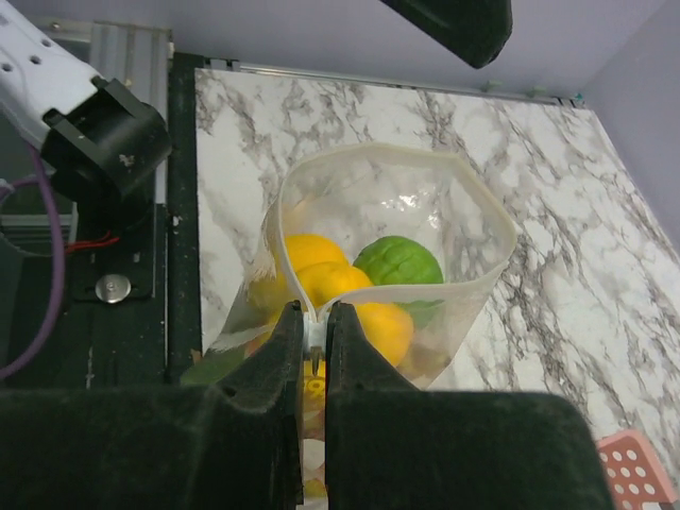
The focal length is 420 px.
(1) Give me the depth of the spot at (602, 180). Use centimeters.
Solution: 68.4 centimeters
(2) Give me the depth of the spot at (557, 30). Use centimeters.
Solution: 67.3 centimeters
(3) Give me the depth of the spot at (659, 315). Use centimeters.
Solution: 57.9 centimeters
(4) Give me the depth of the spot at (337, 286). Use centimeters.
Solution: 19.0 centimeters
